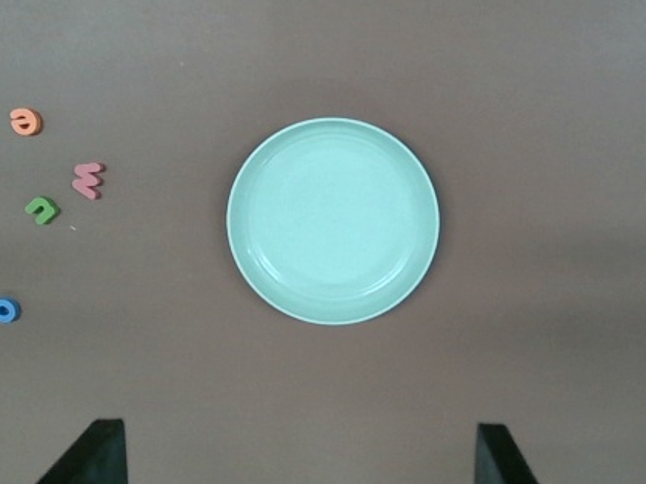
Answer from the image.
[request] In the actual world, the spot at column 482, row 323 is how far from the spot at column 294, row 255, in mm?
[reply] 200 millimeters
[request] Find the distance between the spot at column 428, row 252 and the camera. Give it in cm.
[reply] 56.0 centimeters
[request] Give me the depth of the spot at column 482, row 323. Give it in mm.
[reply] 595 millimeters
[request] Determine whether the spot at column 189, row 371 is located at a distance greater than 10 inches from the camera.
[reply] yes
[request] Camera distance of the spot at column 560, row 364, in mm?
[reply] 600 millimeters
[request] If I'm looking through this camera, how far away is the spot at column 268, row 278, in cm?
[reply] 58.9 centimeters
